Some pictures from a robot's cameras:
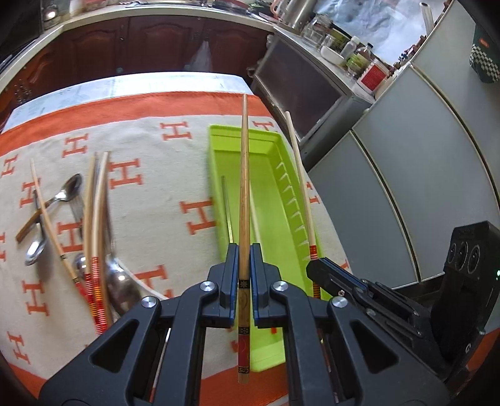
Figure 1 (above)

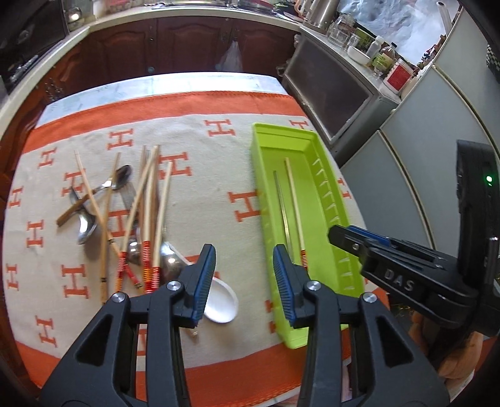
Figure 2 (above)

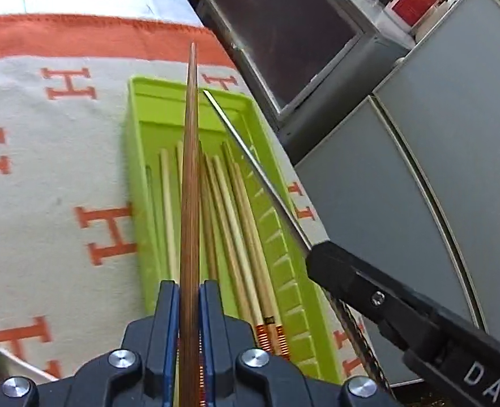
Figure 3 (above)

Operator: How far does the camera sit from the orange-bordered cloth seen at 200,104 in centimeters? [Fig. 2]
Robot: 33.8 cm.
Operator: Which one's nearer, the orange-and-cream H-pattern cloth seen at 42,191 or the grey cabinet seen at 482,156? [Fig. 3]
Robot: The orange-and-cream H-pattern cloth.
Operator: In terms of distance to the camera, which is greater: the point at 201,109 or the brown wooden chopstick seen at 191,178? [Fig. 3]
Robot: The point at 201,109.
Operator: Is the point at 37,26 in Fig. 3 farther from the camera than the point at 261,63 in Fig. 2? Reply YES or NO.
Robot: NO.
